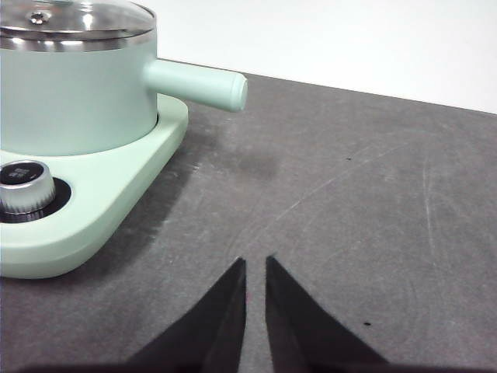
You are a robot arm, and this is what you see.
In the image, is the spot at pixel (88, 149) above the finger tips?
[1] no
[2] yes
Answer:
2
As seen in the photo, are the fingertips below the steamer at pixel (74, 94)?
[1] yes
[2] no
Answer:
1
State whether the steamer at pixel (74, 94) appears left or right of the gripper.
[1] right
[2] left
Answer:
2
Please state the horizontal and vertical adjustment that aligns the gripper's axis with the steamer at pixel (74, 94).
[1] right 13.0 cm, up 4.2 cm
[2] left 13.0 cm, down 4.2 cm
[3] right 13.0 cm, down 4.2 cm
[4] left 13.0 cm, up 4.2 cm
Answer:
4
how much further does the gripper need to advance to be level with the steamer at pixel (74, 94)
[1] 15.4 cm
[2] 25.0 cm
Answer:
1
